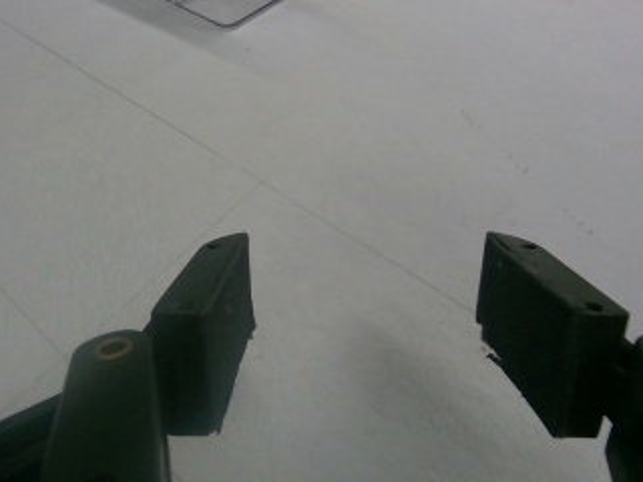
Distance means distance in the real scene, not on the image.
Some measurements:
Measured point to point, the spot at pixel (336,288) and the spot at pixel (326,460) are 2.1 in apart.
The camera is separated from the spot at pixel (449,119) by 7.8 in.
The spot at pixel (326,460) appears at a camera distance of 4.8 in.
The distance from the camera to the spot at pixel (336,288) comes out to 6.0 in.
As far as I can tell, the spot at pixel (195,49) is 9.1 in from the camera.
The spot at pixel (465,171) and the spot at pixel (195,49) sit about 6.1 in from each other.
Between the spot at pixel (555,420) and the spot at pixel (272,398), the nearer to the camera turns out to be the spot at pixel (555,420).
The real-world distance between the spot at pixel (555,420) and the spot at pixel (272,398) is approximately 3.2 in.
